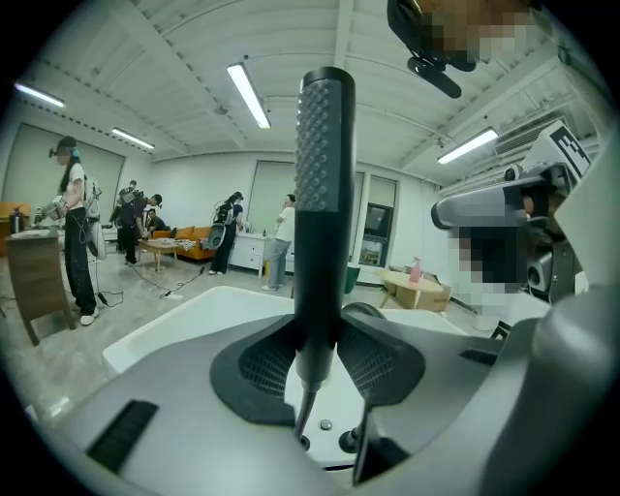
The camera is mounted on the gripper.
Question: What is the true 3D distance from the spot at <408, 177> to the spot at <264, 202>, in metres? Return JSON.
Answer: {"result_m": 3.38}

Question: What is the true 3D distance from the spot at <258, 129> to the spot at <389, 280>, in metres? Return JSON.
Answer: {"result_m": 3.22}

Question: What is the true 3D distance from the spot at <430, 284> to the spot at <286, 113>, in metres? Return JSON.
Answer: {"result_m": 2.93}

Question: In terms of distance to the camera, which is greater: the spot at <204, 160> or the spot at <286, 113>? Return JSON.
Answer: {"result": "spot at <204, 160>"}

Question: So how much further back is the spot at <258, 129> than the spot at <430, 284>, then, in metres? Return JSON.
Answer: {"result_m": 1.27}

